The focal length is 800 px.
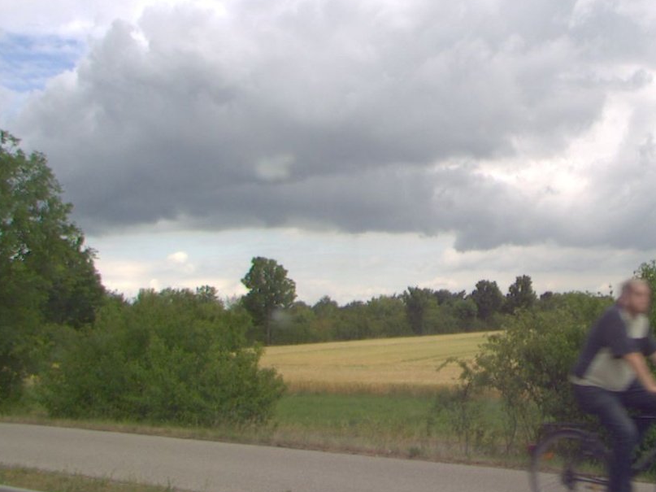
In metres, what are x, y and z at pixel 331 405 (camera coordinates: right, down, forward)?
(0.15, 4.83, 25.16)

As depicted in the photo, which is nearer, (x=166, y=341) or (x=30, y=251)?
(x=166, y=341)

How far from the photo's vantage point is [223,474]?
8.64 meters

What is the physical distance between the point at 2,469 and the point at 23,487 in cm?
138

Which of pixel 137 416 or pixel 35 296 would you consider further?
pixel 35 296

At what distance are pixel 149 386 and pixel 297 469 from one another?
671 centimetres

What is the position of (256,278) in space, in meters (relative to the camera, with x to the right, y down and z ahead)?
(-6.84, 3.27, 82.29)

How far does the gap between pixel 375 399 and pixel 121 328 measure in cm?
1195

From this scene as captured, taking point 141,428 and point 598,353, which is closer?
point 598,353

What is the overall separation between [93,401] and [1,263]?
11.6 feet

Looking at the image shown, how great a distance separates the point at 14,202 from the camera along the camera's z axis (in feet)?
53.8

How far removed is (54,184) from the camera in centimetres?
1936

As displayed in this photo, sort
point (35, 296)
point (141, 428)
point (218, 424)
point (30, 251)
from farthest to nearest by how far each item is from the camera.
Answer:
point (30, 251) → point (35, 296) → point (218, 424) → point (141, 428)

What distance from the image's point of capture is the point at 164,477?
28.0 ft

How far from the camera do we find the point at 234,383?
13.5 m

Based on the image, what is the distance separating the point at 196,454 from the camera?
10171 mm

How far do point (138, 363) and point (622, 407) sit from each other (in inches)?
441

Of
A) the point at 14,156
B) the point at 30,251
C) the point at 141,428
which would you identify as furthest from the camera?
the point at 30,251

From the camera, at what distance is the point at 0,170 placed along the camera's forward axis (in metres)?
17.1

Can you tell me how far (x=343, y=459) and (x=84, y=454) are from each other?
3334 millimetres

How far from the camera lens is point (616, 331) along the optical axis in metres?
5.81

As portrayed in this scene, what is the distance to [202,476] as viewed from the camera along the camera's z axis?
28.3ft

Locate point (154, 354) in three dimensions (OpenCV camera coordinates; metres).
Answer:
(-2.91, 1.82, 14.30)
